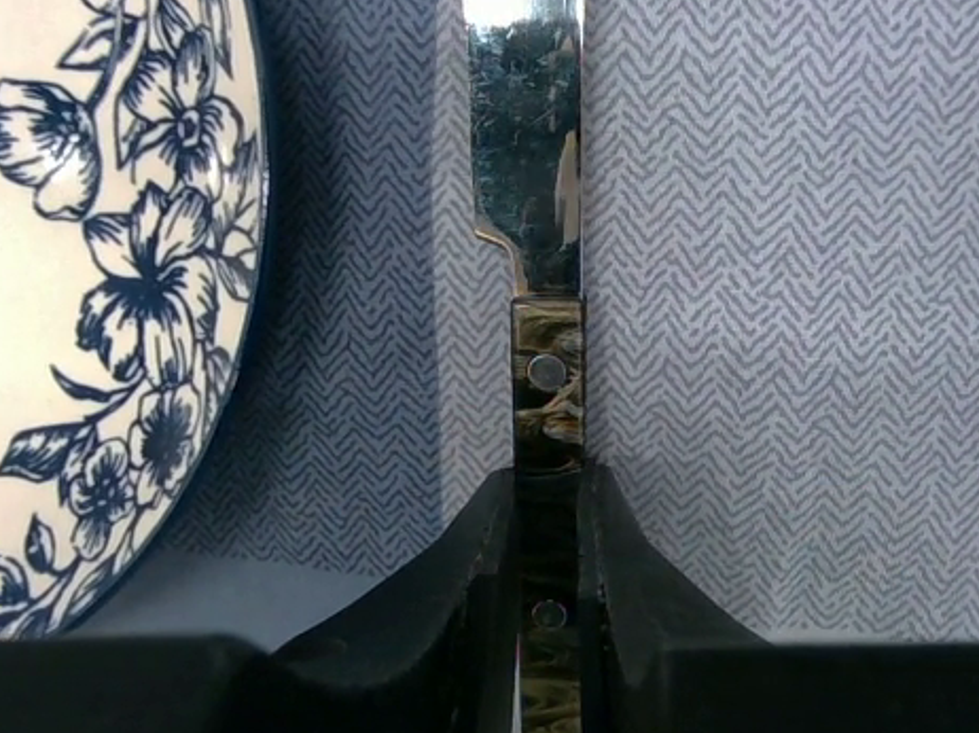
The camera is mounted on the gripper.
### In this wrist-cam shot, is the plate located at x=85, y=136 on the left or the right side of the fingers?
left

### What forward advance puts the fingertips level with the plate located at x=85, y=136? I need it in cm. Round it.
4

